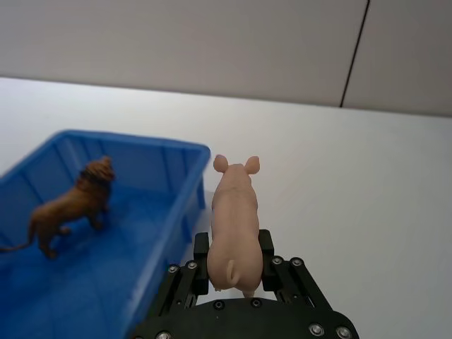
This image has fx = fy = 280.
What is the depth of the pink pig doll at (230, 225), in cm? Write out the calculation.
Actual size ~ 2.7 cm
Opposite edges: (211, 225), (258, 226)
Size in pixels = sqrt((258 - 211)**2 + (226 - 225)**2) = 47 px
Depth = focal length * actual size / size in pixels = 280 * 2.7 / 47 = 16.1 cm
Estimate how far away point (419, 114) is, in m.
0.480
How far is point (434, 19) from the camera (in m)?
0.392
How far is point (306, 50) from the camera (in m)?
0.457
